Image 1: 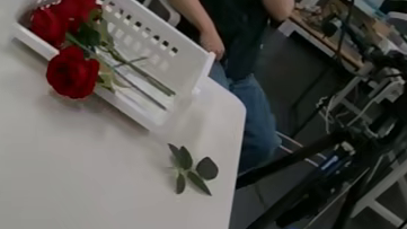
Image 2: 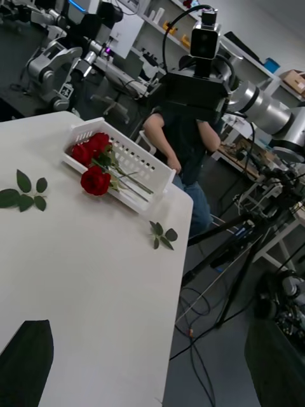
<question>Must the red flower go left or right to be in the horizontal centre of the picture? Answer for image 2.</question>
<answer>right</answer>
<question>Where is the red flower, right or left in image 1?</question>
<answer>left</answer>
